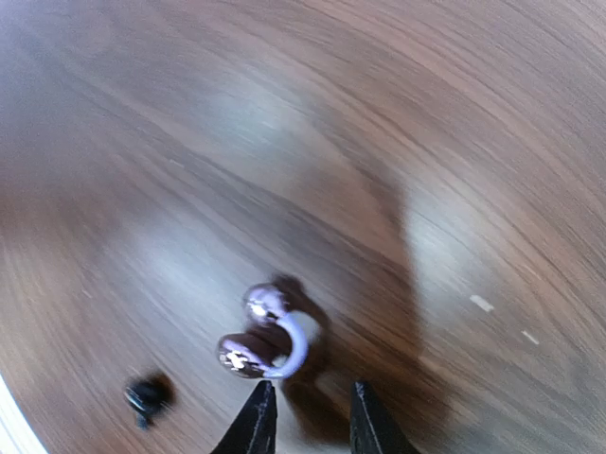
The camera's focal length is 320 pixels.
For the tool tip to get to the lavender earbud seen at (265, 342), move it 1.6cm to the left, 1.1cm up and 1.4cm forward.
